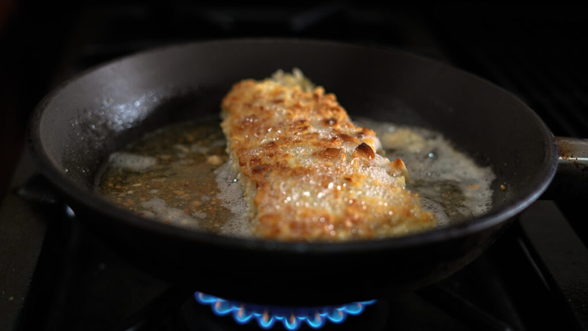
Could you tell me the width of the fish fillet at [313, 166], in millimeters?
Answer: 81 millimeters
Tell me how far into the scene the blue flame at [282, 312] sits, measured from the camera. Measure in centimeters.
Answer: 38.5 centimeters
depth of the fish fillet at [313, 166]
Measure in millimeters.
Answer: 374 millimeters
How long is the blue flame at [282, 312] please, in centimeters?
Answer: 10.3 centimeters
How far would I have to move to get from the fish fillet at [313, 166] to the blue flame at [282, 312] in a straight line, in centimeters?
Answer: 8.4 centimeters
